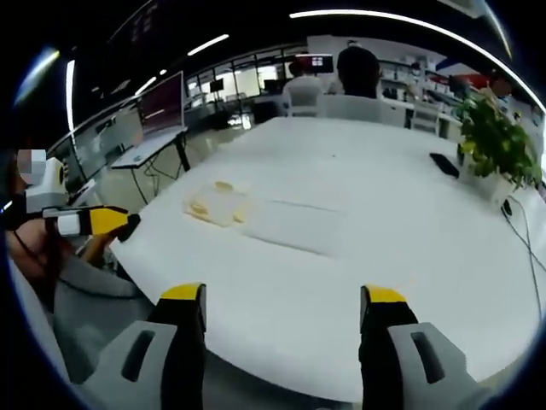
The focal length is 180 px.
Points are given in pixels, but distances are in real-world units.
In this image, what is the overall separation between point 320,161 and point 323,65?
3106mm

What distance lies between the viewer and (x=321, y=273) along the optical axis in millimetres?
252

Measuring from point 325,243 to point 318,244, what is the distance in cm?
1.2

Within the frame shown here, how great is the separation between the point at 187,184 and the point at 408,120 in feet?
10.095

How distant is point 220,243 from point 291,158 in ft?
1.191

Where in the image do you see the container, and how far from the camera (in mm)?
(217, 203), 421 mm

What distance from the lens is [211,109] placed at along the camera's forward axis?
439.0 centimetres

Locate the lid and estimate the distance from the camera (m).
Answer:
[290,224], 0.340 m

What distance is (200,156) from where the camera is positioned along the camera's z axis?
294.5 cm

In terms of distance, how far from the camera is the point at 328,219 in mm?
339

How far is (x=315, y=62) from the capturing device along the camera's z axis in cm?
239.6

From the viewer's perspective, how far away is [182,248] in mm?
321

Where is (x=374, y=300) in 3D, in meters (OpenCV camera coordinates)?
(0.052, 0.052, 0.082)

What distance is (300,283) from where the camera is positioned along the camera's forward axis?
245 millimetres

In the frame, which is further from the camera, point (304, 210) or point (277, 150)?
point (277, 150)

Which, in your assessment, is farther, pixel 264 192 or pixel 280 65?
pixel 280 65

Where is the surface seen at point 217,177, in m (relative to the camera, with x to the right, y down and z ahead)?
(-0.193, -0.095, 0.533)

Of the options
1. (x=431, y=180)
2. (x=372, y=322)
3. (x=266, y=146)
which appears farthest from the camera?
(x=266, y=146)

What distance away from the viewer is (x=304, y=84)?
1894 millimetres
